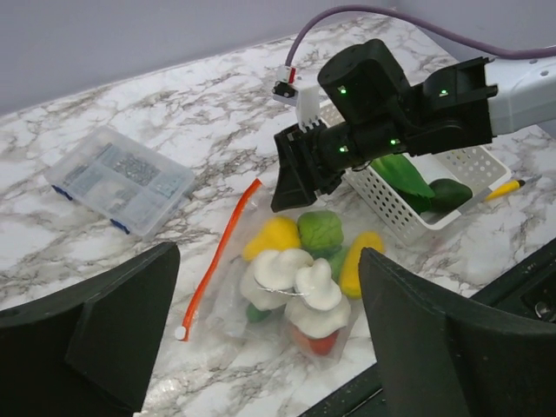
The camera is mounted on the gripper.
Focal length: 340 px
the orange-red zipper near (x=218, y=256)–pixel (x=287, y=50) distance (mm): 551
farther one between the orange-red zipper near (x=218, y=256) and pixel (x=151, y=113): pixel (x=151, y=113)
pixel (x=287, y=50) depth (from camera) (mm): 813
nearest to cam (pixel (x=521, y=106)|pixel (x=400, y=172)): pixel (x=521, y=106)
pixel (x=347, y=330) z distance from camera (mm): 475
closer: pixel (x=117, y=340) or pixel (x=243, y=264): pixel (x=117, y=340)
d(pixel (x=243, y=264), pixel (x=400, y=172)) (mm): 289
